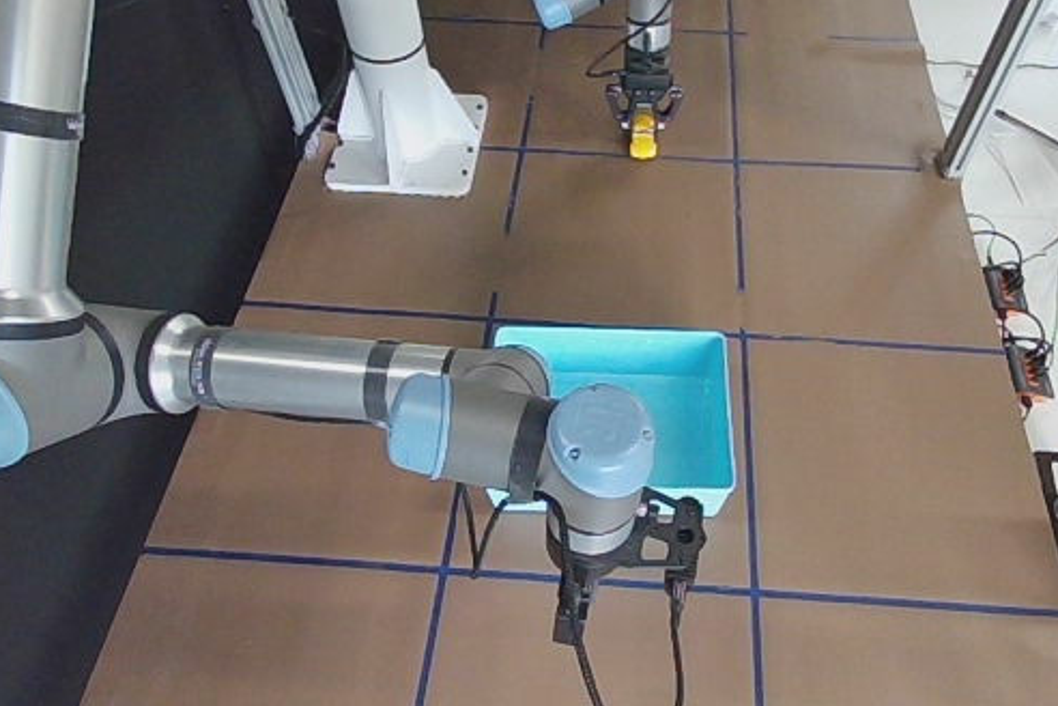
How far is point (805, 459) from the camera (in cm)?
111.7
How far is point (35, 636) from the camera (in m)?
0.991
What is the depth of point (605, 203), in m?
1.403
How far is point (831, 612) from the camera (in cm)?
99.3
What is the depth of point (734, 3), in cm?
176.6
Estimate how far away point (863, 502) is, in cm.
108.0
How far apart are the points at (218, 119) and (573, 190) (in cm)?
60.6
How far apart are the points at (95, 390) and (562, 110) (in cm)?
107.7
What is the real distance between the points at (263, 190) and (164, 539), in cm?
75.2
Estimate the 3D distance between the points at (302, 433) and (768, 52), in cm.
119.0
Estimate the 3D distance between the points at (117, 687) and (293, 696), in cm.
21.2
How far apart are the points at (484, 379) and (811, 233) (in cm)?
90.4
